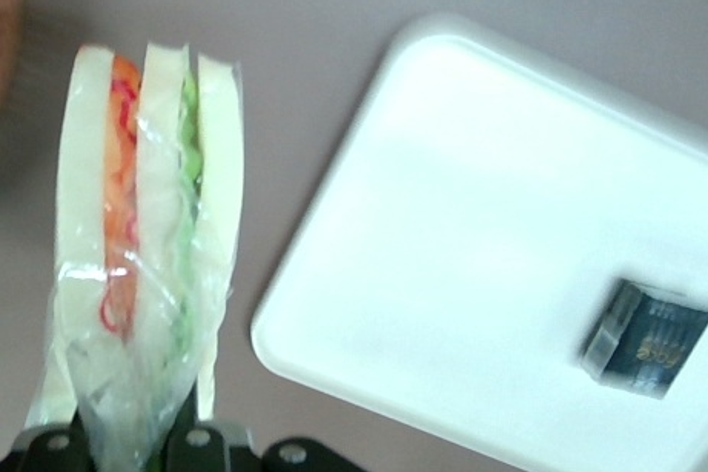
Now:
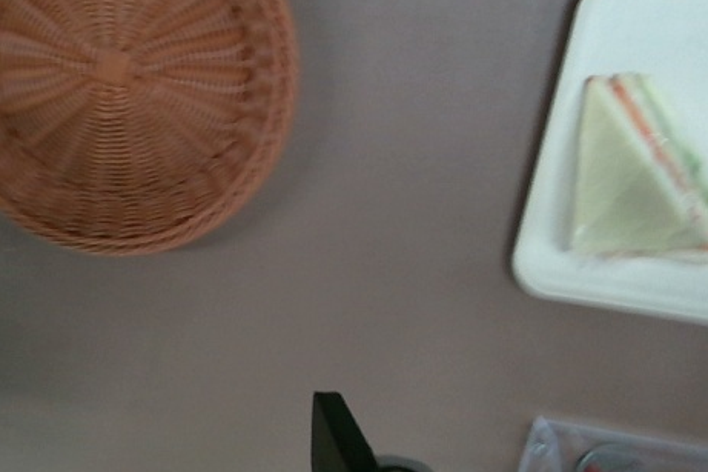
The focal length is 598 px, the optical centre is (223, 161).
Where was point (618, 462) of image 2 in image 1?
out of view
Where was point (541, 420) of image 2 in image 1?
out of view
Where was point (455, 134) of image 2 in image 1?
hidden
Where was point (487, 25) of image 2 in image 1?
[285, 37]
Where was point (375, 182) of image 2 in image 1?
hidden
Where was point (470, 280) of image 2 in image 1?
hidden
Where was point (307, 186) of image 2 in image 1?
[34, 181]
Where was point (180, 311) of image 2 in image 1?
out of view
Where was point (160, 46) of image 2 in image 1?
out of view
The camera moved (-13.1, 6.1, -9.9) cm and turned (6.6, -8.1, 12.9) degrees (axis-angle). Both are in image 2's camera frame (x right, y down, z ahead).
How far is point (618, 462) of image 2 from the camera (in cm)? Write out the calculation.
In image 1: out of view, so can't triangulate
Depth ≈ 52.4 cm
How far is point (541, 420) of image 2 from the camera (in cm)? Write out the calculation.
In image 1: out of view, so can't triangulate
Depth ≈ 52.9 cm
